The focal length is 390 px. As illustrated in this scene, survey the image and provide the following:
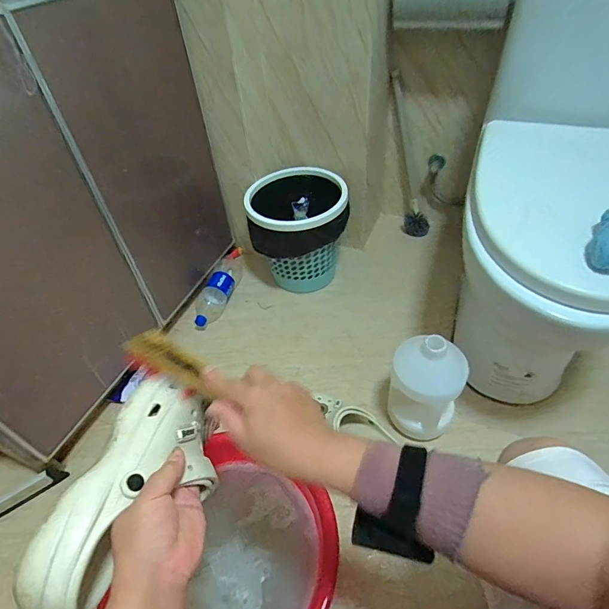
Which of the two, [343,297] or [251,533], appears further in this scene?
[343,297]

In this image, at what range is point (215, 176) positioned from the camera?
1088mm

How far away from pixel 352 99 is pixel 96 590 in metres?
1.000

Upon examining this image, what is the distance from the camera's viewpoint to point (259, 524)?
0.694m

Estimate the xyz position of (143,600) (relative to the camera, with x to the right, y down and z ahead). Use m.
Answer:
(-0.118, 0.217, 0.289)

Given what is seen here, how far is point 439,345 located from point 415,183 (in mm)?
706

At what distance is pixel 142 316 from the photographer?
92.7 cm

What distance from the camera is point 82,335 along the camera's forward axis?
0.840 meters

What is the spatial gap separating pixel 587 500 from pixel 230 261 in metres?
1.056

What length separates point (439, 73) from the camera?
1003 millimetres

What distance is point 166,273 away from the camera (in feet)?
3.622

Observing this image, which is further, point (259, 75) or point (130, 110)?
point (259, 75)

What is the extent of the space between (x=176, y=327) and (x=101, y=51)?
0.646 meters

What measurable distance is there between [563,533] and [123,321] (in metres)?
0.863

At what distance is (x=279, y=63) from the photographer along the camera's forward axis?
96.1 cm

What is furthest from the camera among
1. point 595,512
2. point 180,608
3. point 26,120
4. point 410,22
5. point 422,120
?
point 422,120

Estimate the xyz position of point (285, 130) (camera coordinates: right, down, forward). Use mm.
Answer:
(-53, -474, 1074)

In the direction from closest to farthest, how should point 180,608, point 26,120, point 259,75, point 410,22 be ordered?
point 180,608 → point 26,120 → point 410,22 → point 259,75

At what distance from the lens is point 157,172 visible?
3.273ft

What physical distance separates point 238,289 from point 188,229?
22.1 cm

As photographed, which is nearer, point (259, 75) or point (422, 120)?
point (259, 75)

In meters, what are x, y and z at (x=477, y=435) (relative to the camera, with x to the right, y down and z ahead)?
(0.355, 0.269, 0.808)

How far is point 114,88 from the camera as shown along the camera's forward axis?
0.863m
